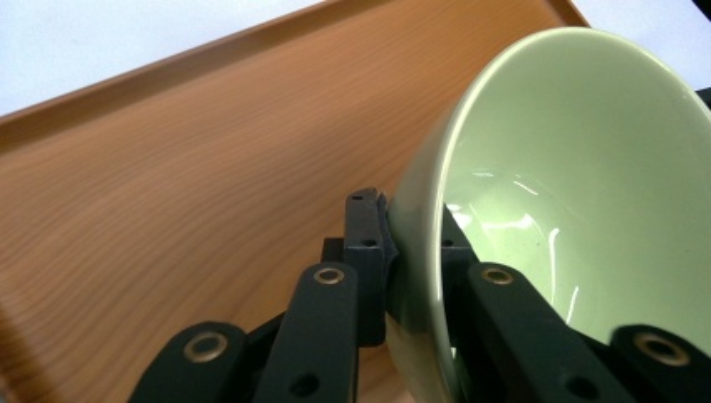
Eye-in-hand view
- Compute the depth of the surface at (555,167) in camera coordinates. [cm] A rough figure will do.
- Roughly 17 centimetres.
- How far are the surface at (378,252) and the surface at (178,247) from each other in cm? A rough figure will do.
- I'd say 10 centimetres.
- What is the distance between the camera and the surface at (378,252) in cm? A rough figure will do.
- I'd say 8 centimetres.
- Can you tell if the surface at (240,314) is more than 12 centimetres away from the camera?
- Yes
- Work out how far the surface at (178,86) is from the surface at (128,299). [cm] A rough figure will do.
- About 10 centimetres, straight-line.
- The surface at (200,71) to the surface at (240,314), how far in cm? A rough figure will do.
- Just about 11 centimetres.
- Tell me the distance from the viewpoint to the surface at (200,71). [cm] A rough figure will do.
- Close to 17 centimetres.
